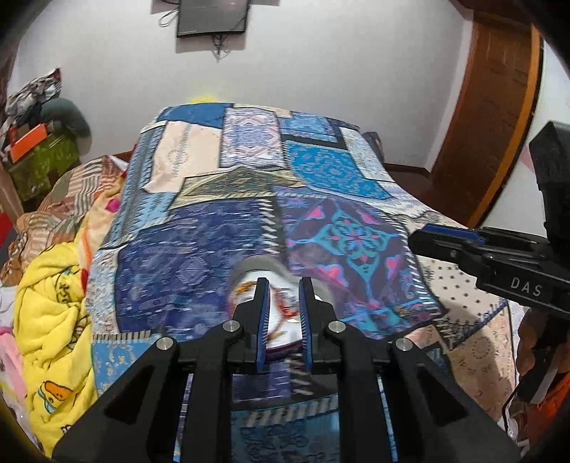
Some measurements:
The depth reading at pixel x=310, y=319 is 87 mm.
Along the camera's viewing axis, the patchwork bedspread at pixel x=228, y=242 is 252 mm out.
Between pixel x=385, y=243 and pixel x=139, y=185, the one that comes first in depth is pixel x=385, y=243.
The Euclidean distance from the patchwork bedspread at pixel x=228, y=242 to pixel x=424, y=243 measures 205 mm.
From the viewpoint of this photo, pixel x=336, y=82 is 1223 mm away.
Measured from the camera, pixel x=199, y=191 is 364 mm away.
